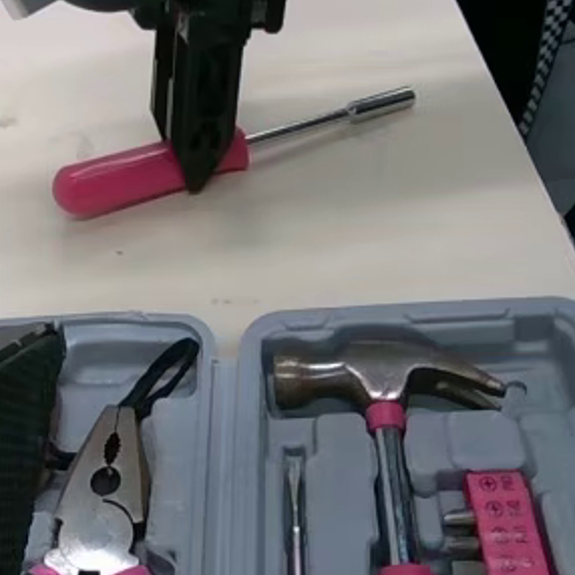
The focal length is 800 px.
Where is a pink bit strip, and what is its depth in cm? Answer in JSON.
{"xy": [511, 547], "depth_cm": 21.1}
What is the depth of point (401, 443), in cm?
23.9
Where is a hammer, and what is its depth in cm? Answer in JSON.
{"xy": [380, 399], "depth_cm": 24.7}
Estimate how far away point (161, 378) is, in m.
0.268
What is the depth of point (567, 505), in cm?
21.8
